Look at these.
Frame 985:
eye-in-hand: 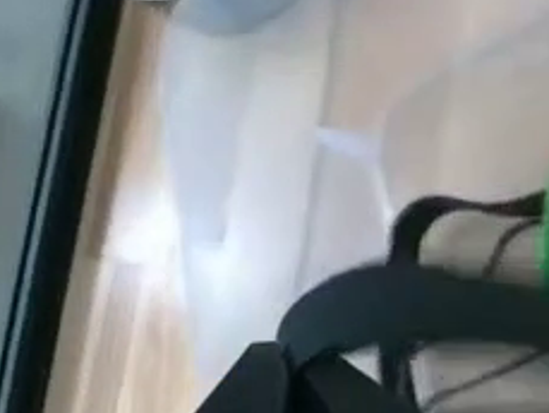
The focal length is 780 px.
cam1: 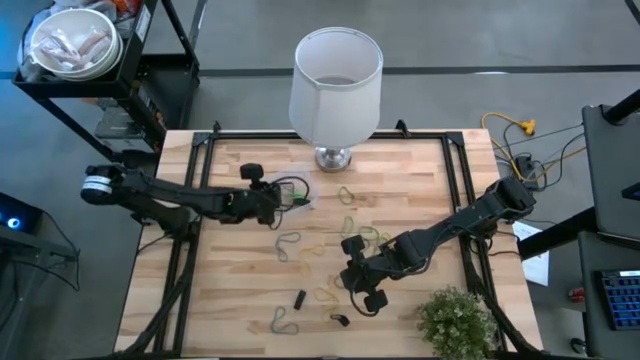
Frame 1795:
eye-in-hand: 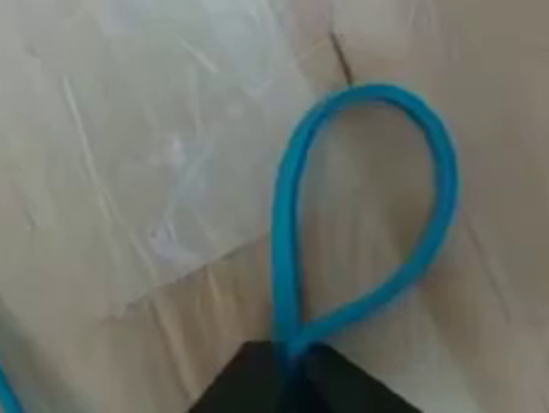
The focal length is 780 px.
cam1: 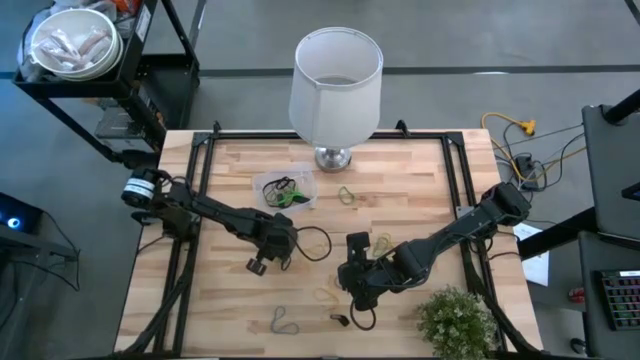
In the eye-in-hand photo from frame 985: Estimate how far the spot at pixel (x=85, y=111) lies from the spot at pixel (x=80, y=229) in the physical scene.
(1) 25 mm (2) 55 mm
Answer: 2
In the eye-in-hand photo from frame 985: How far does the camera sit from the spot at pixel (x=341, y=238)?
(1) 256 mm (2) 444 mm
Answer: 1
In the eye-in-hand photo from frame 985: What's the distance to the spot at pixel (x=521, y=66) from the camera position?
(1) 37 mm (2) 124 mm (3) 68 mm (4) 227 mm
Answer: 4
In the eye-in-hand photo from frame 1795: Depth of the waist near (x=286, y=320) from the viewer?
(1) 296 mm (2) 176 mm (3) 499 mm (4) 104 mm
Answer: 4
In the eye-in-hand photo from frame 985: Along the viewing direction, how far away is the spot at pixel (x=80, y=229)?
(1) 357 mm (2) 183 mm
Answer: 1
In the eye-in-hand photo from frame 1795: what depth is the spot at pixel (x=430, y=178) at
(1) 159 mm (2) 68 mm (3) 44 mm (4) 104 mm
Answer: 4
